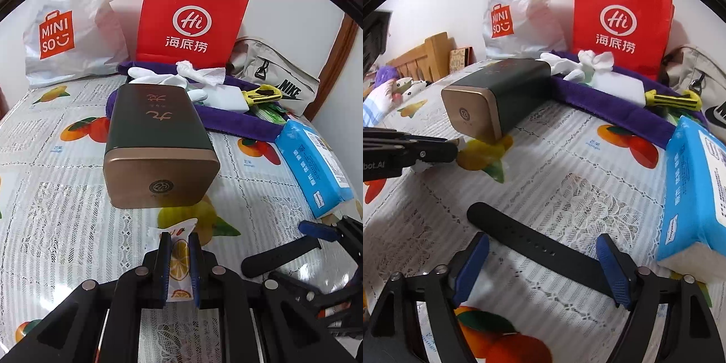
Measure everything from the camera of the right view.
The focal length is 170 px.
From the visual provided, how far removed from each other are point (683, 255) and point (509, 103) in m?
0.197

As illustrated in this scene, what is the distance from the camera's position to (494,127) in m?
0.158

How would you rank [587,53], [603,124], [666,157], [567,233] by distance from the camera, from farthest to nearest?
[587,53] → [603,124] → [666,157] → [567,233]

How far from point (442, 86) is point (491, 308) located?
1.412ft

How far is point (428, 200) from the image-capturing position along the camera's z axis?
0.134 meters

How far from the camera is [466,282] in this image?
0.068 m

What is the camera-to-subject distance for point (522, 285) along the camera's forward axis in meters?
0.099

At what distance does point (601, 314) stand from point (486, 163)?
163 millimetres

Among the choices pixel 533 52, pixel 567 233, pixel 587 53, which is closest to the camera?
pixel 567 233

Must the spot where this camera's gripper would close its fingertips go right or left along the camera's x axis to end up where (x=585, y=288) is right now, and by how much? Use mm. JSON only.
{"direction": "right", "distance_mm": 28}

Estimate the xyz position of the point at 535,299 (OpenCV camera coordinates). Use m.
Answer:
(-0.006, 0.077, 0.093)

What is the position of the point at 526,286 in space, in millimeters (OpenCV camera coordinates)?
(-12, 70, 98)

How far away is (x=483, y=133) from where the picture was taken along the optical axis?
0.170 metres

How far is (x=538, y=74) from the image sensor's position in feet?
0.585

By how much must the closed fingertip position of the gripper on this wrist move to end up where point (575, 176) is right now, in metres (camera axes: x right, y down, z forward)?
(0.029, -0.047, 0.027)

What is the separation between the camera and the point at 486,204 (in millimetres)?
132

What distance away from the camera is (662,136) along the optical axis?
17.7 centimetres

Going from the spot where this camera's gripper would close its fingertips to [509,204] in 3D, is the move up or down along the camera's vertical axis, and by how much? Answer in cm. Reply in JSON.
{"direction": "up", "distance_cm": 2.4}

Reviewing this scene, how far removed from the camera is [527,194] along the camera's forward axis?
0.141m

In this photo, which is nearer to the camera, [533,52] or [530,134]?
[530,134]

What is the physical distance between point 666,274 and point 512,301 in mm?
122

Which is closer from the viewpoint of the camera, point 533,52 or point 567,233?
point 567,233

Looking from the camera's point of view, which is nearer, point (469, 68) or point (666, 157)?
point (666, 157)

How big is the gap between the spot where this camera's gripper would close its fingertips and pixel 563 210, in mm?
26

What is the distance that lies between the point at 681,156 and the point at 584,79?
0.169m

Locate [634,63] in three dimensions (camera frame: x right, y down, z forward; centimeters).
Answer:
(20.6, -27.5, 28.7)

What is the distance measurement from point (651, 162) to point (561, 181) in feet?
0.372
